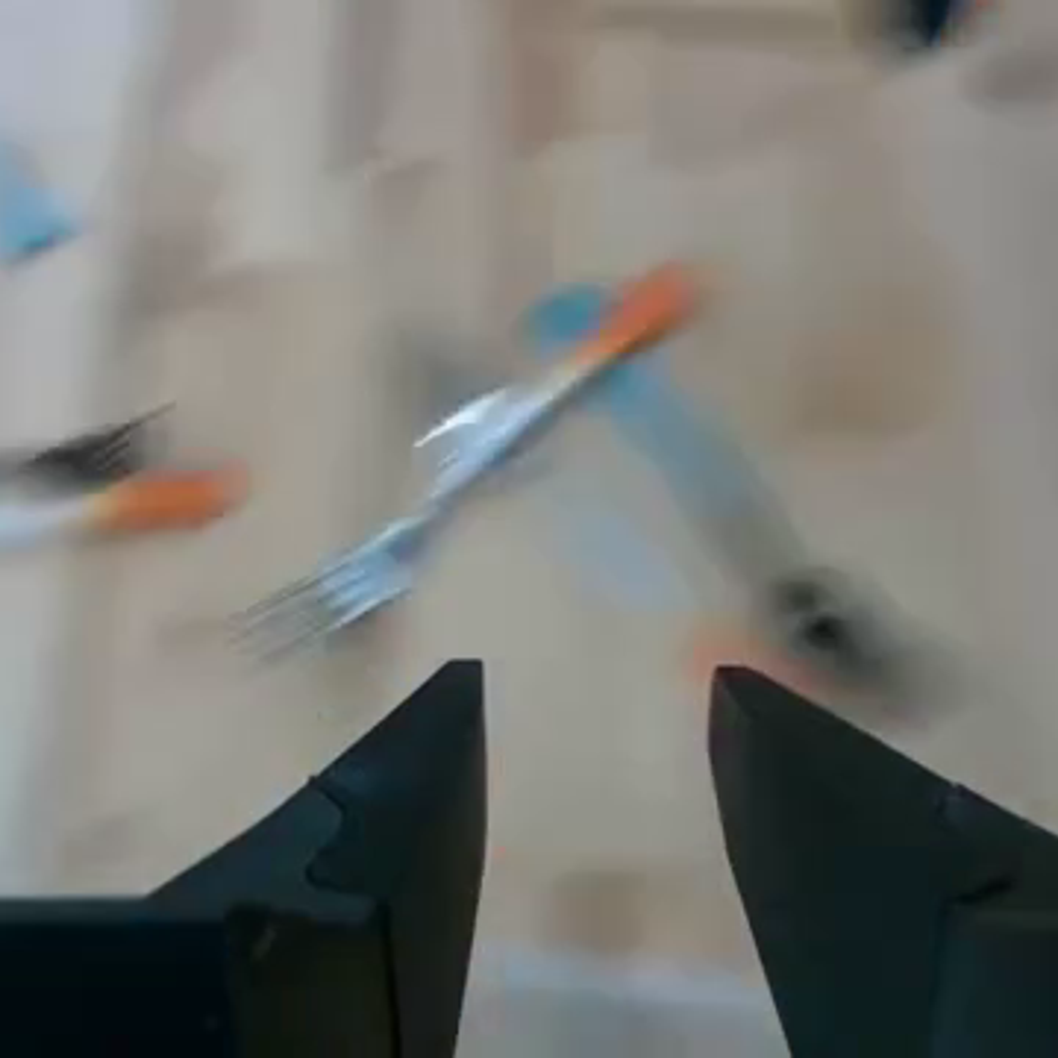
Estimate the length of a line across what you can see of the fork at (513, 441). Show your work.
True size ≈ 20.7 cm
Edges: (260, 656), (693, 289)
Size in the image = sqrt((693 - 260)^2 + (656 - 289)^2) = 568 px
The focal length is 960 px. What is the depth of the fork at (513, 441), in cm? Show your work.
Distance = focal length * true size / size in the image = 960 * 20.7 / 568 = 35.0 cm
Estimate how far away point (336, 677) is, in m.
0.324
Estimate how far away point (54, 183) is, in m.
0.435
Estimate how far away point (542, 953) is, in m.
0.281
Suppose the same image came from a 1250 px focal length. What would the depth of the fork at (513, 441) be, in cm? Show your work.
Distance = focal length * true size / size in the image = 1250 * 20.7 / 568 = 45.6 cm
